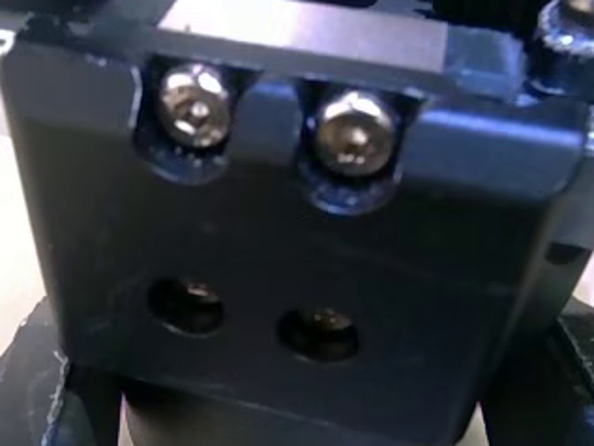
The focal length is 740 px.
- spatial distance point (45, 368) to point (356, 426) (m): 0.030
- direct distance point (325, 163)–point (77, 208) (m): 0.018
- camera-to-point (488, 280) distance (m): 0.052
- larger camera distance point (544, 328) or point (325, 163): point (544, 328)
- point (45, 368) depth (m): 0.068
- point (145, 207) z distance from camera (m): 0.052
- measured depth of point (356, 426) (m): 0.060
